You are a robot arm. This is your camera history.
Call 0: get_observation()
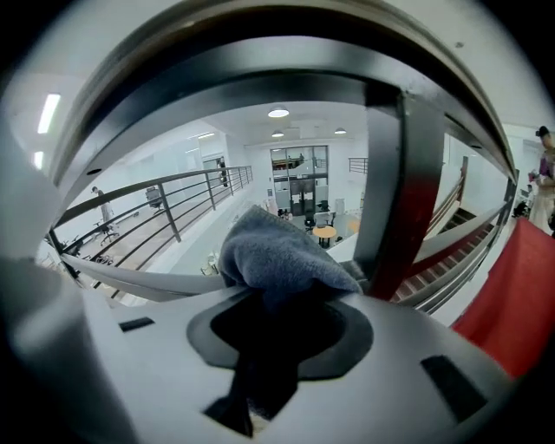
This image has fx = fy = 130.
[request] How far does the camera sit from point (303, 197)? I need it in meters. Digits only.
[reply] 8.73
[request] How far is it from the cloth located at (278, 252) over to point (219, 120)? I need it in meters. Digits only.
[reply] 4.35
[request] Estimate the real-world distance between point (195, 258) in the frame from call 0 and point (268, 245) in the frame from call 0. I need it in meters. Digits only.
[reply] 2.00
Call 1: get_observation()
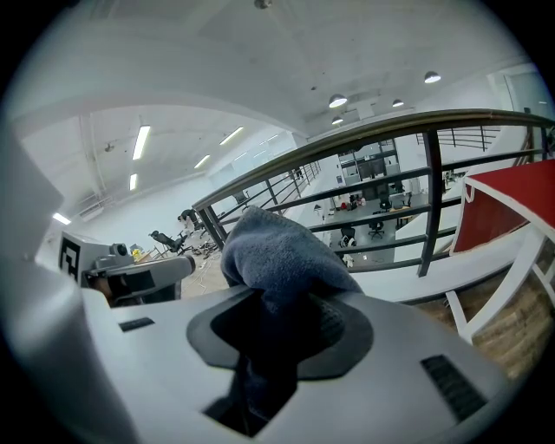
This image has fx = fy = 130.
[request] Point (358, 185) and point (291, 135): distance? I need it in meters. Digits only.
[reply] 5.25
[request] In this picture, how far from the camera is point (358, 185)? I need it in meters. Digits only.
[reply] 0.57
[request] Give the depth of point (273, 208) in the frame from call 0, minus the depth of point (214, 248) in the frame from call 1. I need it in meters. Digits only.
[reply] 5.73
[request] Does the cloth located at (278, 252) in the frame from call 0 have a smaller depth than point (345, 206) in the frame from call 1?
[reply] yes
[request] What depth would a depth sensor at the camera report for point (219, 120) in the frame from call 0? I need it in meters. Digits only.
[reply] 3.01
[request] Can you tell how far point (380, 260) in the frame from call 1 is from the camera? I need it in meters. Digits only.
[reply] 3.78
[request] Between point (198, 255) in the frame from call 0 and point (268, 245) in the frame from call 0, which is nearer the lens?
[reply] point (268, 245) in the frame from call 0
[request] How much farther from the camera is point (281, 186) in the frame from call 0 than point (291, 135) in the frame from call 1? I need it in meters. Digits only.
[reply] 3.66
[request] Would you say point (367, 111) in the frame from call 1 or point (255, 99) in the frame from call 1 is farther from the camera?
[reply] point (367, 111) in the frame from call 1
